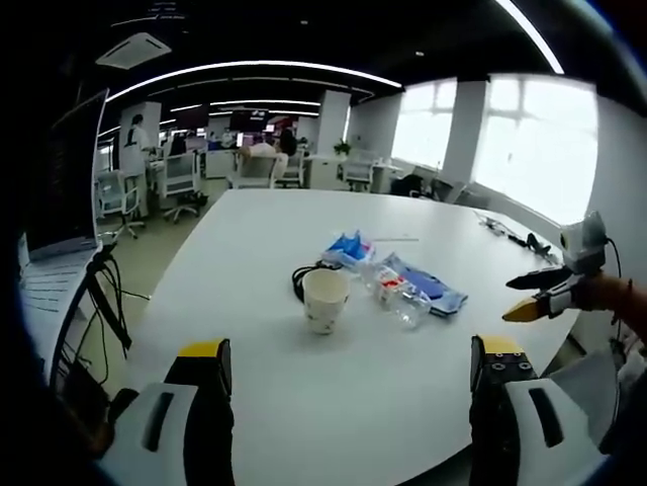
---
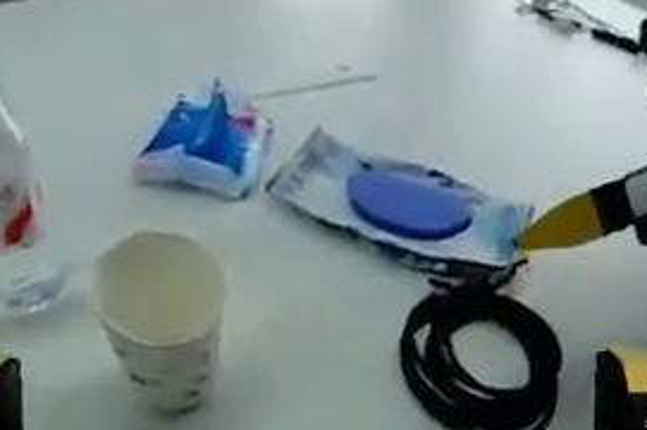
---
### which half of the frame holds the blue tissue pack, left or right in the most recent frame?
left

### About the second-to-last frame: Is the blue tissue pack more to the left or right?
right

